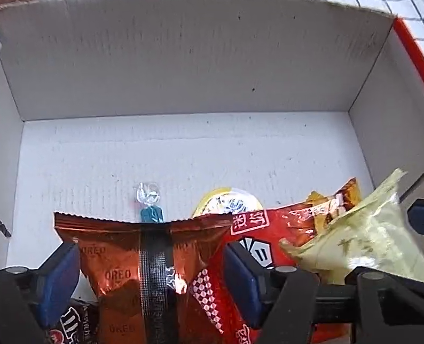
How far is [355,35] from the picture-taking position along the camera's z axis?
0.829ft

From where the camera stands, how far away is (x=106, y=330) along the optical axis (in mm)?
160

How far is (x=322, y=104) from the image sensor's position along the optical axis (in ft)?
1.030

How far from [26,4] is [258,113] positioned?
189mm

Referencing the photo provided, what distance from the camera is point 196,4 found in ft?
0.731

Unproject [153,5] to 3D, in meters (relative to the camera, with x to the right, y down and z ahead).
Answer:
(-0.033, -0.098, 0.218)

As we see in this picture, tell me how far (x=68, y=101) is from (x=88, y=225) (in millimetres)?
132

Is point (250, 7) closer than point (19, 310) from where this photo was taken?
No

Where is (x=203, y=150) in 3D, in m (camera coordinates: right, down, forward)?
(-0.006, -0.016, 0.288)

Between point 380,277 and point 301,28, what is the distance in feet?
0.628

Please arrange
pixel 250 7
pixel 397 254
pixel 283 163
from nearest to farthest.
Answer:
1. pixel 397 254
2. pixel 250 7
3. pixel 283 163

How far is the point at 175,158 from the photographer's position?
0.925 ft

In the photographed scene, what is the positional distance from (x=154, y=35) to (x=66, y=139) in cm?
10.2

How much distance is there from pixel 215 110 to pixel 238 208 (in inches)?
3.39

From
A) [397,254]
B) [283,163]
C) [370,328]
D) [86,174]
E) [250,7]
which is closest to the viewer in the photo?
[370,328]

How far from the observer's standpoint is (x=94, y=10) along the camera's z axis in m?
0.213

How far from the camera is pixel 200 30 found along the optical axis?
239 mm

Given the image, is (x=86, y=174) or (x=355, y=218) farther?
(x=86, y=174)

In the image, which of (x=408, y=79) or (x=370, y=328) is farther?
(x=408, y=79)

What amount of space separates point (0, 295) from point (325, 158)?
0.261 m

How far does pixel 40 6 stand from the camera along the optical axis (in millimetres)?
202

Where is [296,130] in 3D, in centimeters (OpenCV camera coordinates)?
(6.7, -3.1, 30.8)

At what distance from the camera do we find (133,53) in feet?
0.802
